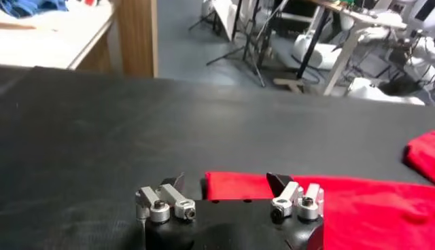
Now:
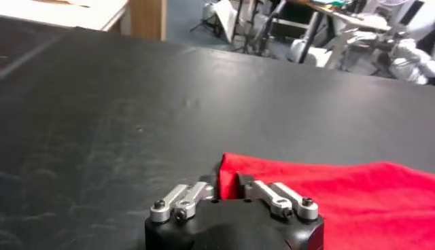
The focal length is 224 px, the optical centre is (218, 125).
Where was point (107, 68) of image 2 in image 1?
[65, 138]
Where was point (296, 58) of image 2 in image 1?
[301, 55]
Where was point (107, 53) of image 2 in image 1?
[70, 109]
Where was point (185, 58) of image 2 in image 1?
[174, 105]
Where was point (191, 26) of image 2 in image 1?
[189, 24]
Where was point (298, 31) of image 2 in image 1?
[301, 25]
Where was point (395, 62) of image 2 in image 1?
[411, 61]
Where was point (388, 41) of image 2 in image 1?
[405, 40]
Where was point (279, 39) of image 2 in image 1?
[282, 33]
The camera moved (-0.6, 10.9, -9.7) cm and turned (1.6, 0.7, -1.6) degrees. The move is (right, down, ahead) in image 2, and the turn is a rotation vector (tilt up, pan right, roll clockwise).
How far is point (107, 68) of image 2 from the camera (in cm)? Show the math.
In image 1: (65, 138)
Lens distortion: small
Without the rotation = (65, 138) rotated by (-1.6, -0.7, 1.6) degrees = (60, 140)
Disparity in y = 140 - 68 = 72 px
Pixels from centre = 140 - 125 = 15 px
Depth = (focal length × move down - pixels from centre × move ahead) / disparity = (224 × 10.9 - 15 × (-9.7)) / 72 = (2441.6 - (-145.5)) / 72 = 2587.1 / 72 = 35.9 cm
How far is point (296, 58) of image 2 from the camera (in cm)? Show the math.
In image 1: (301, 55)
Lens distortion: small
Without the rotation = (301, 55) rotated by (-1.6, -0.7, 1.6) degrees = (299, 64)
Disparity in y = 64 - 58 = 6 px, too small to triangulate
Depth by eye ≈ 282.8 cm
